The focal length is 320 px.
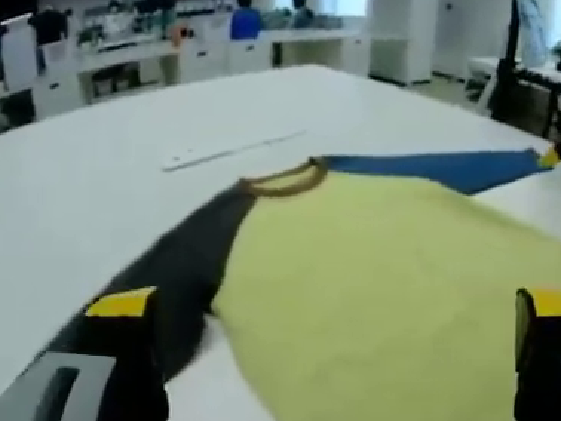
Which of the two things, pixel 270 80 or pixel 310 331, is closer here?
pixel 310 331

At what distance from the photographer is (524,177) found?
410 mm

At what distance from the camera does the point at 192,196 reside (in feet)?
1.38

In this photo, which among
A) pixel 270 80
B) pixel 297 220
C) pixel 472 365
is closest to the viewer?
pixel 472 365

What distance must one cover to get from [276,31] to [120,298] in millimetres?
3348

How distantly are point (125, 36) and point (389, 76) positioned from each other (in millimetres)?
4549

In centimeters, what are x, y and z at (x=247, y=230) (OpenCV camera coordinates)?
(-3.8, 2.3, 35.3)

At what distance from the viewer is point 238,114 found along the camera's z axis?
68.0cm

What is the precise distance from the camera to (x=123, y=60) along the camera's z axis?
190.7 centimetres

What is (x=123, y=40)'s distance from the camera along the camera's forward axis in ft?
13.73

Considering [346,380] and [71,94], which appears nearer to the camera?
[346,380]

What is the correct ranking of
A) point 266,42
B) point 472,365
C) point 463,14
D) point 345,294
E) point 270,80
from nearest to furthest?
1. point 472,365
2. point 345,294
3. point 270,80
4. point 266,42
5. point 463,14

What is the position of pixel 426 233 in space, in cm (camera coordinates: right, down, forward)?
(16.2, 3.0, 32.8)

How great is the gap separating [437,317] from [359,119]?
1.659 ft

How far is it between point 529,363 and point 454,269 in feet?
0.80

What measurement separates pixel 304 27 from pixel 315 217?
4.53m

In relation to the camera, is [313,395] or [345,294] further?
[345,294]

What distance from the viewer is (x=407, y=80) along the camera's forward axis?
148.39 inches

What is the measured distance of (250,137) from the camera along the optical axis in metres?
0.58

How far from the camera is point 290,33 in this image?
2.81 meters

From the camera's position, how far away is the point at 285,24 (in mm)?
4618

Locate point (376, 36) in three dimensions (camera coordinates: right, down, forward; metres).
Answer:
(1.024, -1.935, 3.006)

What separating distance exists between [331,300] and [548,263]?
0.820 ft
